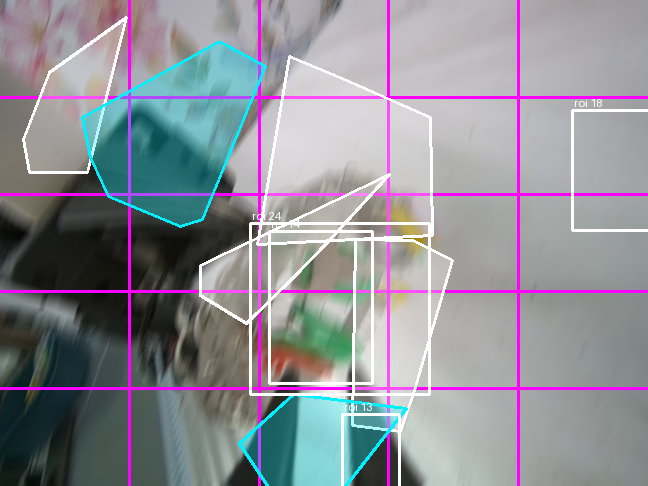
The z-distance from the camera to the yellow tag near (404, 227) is one hundred thirty-seven millimetres.
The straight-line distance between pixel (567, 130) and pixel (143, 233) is three hundred forty-six millimetres.
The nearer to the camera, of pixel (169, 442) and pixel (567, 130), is pixel (567, 130).
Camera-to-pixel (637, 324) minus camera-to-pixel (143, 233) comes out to fifty-five millimetres.
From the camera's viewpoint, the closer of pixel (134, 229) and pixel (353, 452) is pixel (353, 452).
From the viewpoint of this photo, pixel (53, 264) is one hundred fourteen millimetres away.
